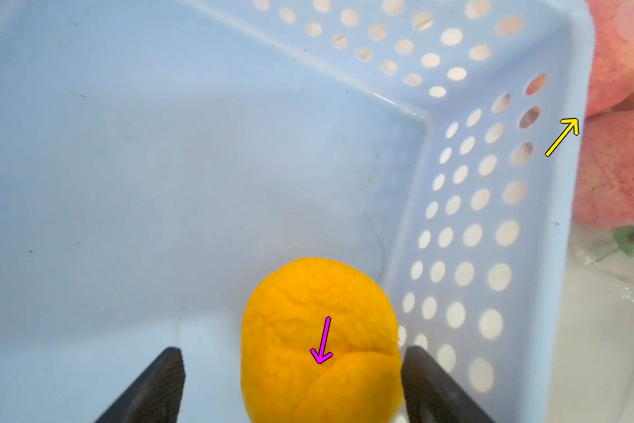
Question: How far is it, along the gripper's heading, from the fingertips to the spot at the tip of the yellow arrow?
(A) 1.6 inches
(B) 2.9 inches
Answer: A

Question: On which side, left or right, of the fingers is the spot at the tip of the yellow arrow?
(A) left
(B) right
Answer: B

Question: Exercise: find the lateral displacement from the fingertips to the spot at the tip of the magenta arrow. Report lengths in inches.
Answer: Right 0.3 inches

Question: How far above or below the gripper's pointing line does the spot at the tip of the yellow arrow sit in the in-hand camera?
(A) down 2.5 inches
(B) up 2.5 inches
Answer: B

